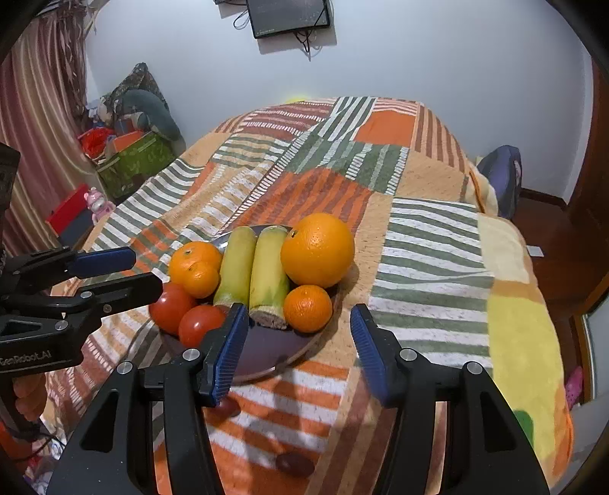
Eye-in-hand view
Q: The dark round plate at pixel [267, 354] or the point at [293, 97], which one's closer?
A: the dark round plate at pixel [267, 354]
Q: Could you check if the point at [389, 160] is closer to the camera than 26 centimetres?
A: no
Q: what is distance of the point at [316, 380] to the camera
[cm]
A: 16.1 centimetres
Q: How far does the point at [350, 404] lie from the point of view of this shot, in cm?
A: 14.4 centimetres
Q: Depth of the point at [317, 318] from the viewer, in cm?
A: 16.7 centimetres
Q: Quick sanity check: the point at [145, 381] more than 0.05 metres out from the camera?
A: yes
